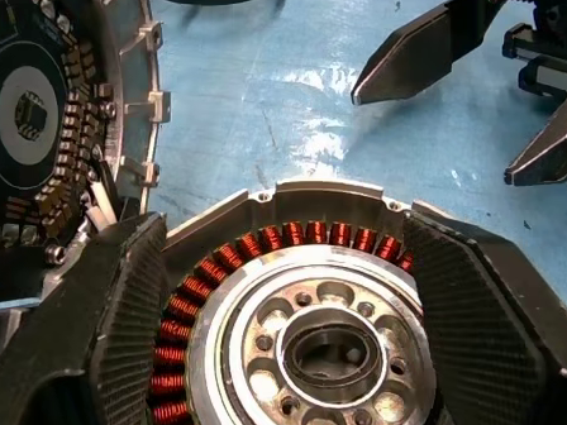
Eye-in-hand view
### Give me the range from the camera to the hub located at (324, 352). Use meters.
The hub located at (324, 352) sits about 0.111 m away.

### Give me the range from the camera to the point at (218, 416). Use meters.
The point at (218, 416) sits about 0.099 m away.

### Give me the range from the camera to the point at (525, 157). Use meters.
The point at (525, 157) sits about 0.143 m away.

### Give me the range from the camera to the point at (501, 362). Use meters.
The point at (501, 362) sits about 0.071 m away.

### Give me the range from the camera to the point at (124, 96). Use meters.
The point at (124, 96) sits about 0.104 m away.

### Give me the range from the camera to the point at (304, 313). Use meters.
The point at (304, 313) sits about 0.112 m away.

